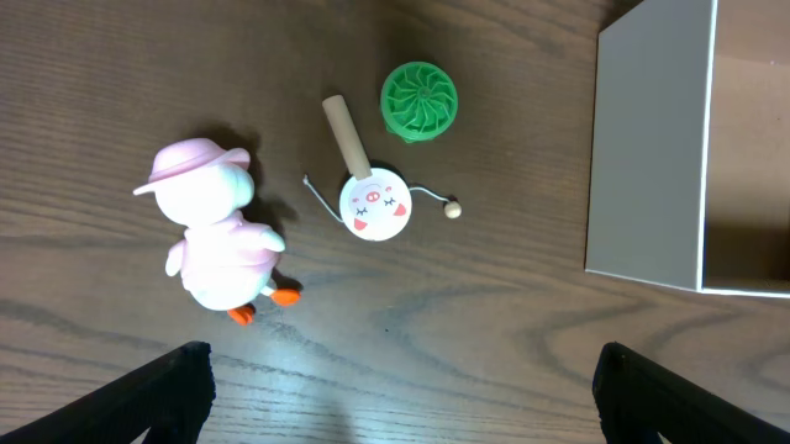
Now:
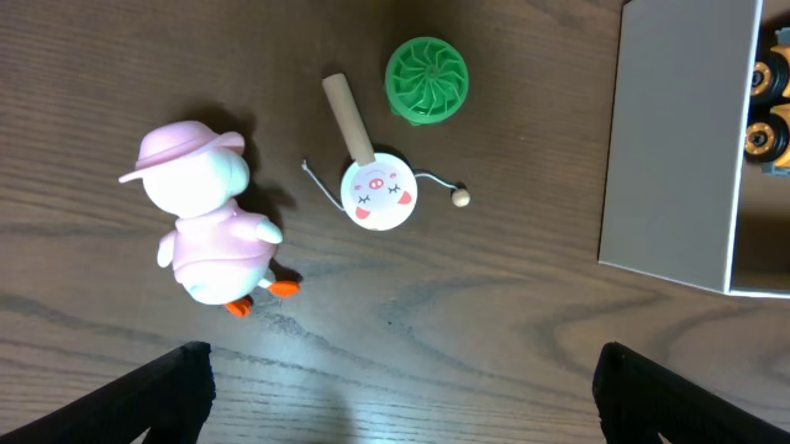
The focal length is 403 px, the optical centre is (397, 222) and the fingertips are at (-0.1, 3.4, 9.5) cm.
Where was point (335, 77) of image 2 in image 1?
[334, 98]
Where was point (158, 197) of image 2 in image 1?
[169, 208]
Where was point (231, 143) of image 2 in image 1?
[237, 159]
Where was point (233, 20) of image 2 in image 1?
[241, 47]
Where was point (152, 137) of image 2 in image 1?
[164, 153]
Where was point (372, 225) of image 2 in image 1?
[369, 235]
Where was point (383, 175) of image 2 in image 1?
[379, 189]
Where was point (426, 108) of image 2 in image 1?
[419, 126]
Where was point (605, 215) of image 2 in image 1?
[589, 225]
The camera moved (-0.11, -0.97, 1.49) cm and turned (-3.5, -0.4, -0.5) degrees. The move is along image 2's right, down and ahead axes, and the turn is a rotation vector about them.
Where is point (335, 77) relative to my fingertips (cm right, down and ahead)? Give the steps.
Match in image 1: (334, 98)
Lens distortion: small
Without the rotation = (334, 98) rotated by (3.5, 0.4, 0.5) degrees = (337, 70)
Disparity in y = 70 - 77 = -7 px, too small to triangulate
Estimated depth ~ 24.5 cm
Right of the camera = (x - centre x) * depth / focal length = (335 - 397) * 24.5 / 403 = -3.8 cm
Down from the camera = (y - centre y) * depth / focal length = (77 - 222) * 24.5 / 403 = -8.8 cm
From the fingertips = (right, down, depth) - fingertips = (-3.8, -8.8, 24.5) - (-0.1, 3.4, 9.5) = (-3.7, -12.2, 15.0) cm
Between the fingers? no
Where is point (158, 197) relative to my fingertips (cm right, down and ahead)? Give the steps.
Match in image 1: (169, 208)
Lens distortion: small
Without the rotation = (169, 208) rotated by (3.5, 0.4, 0.5) degrees = (172, 181)
Disparity in y = 181 - 197 = -16 px
Pixels from centre = 181 - 222 = -41 px
Depth = (focal length * move down - pixels from centre * move ahead) / disparity = (403 * (-0.97) - (-41) * 1.49) / (-16) = (-390.91 - (-61.09)) / (-16) = -329.82 / (-16) = 20.6 cm
Right of the camera = (x - centre x) * depth / focal length = (158 - 397) * 20.6 / 403 = -12.2 cm
Down from the camera = (y - centre y) * depth / focal length = (197 - 222) * 20.6 / 403 = -1.3 cm
From the fingertips = (right, down, depth) - fingertips = (-12.2, -1.3, 20.6) - (-0.1, 3.4, 9.5) = (-12.1, -4.7, 11.1) cm
Between the fingers? no
